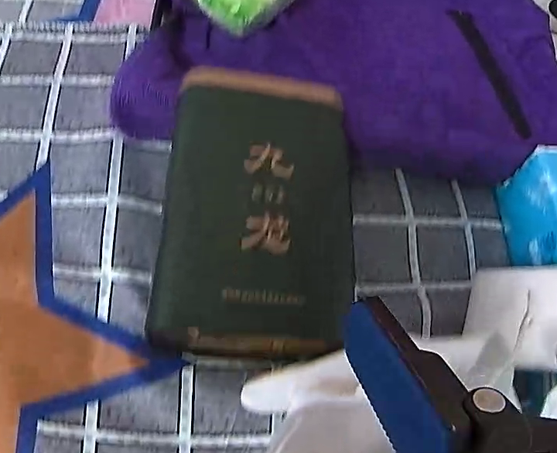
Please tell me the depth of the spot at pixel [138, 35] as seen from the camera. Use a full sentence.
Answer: The spot at pixel [138, 35] has a depth from the camera of 0.282 m.
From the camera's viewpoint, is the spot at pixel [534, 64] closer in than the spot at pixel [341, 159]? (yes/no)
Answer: No
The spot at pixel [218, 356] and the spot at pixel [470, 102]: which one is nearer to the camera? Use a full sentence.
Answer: Comparing the spot at pixel [218, 356] and the spot at pixel [470, 102], the smaller distance from the camera belongs to the spot at pixel [218, 356].
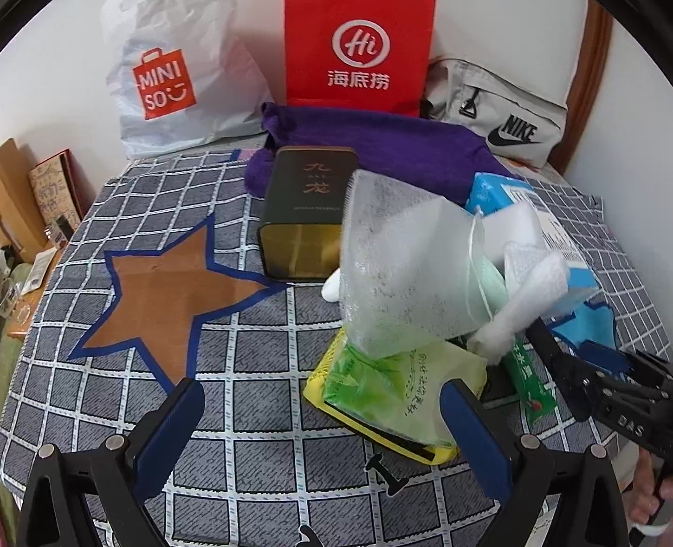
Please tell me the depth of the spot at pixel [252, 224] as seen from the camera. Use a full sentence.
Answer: The spot at pixel [252, 224] has a depth from the camera of 0.261 m.
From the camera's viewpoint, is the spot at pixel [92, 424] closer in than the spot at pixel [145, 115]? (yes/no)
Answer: Yes
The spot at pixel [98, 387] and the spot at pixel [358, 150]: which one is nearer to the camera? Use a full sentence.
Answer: Comparing the spot at pixel [98, 387] and the spot at pixel [358, 150], the smaller distance from the camera belongs to the spot at pixel [98, 387].
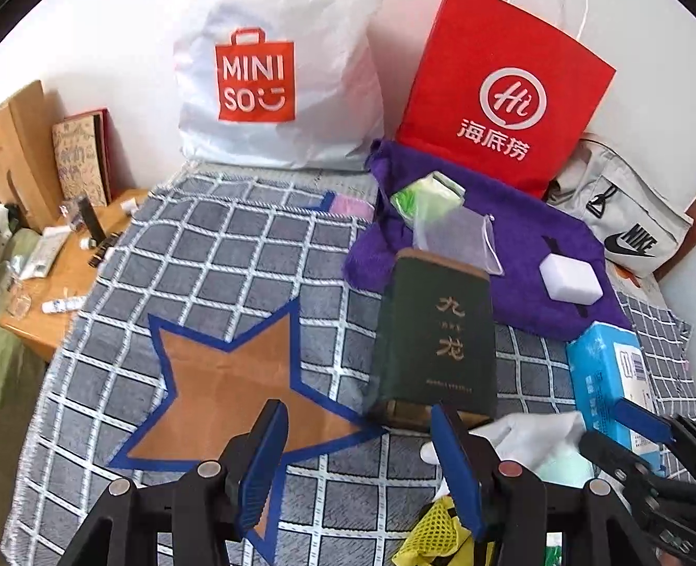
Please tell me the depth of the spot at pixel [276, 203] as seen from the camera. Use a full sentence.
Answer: The spot at pixel [276, 203] has a depth from the camera of 0.329 m.
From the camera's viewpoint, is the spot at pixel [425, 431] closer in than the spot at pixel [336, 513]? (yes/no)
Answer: No
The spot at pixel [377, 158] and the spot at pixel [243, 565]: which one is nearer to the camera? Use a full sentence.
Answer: Comparing the spot at pixel [377, 158] and the spot at pixel [243, 565], the smaller distance from the camera belongs to the spot at pixel [243, 565].
